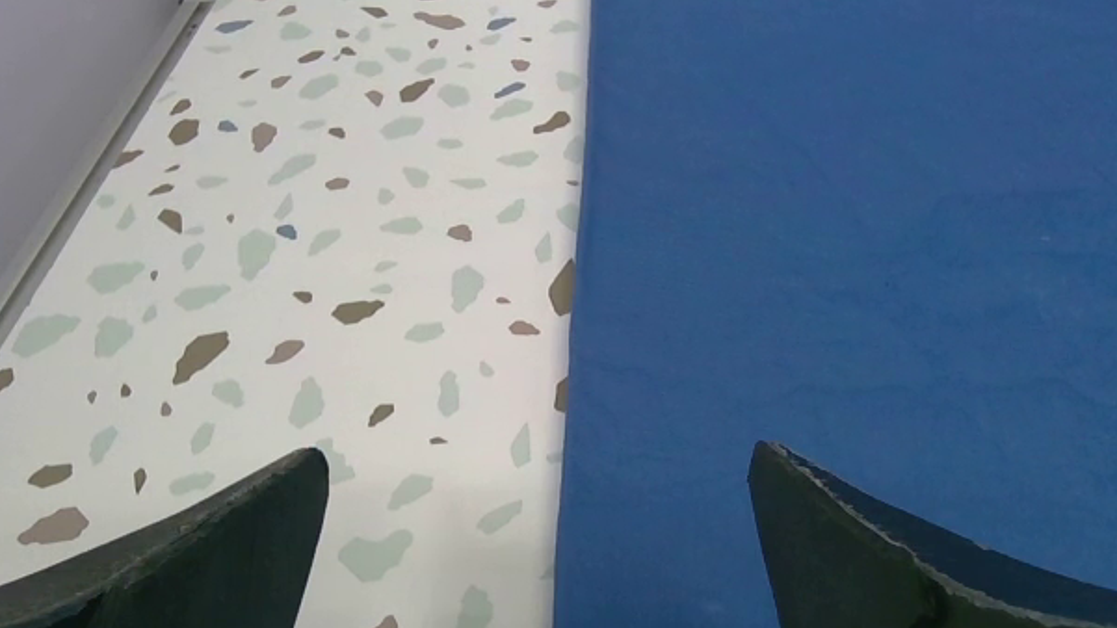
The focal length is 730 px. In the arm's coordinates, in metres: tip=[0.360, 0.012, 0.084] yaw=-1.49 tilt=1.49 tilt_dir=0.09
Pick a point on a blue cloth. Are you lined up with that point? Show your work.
Blue cloth: pixel (872, 238)
Going straight down, the gripper lands at: (571, 579)
Gap right in the image ≈ 0.114 m
Gap up in the image ≈ 0.123 m
Image right, in the arm's axes = (cos(yaw), sin(yaw)) = (cos(-1.49), sin(-1.49)) = (0.081, -0.997)
Image up, in the arm's axes = (-sin(yaw), cos(yaw)) = (0.997, 0.081)
Move = gap right × image right + gap up × image up = 0.114 × (0.081, -0.997) + 0.123 × (0.997, 0.081) = (0.132, -0.104) m
New position = tip + move = (0.360, 0.012) + (0.132, -0.104) = (0.492, -0.092) m
Distance to move = √(0.132² + (-0.104)²) = 0.168 m
Lined up (within 0.02 m)? 0.168 ≥ 0.02, so no
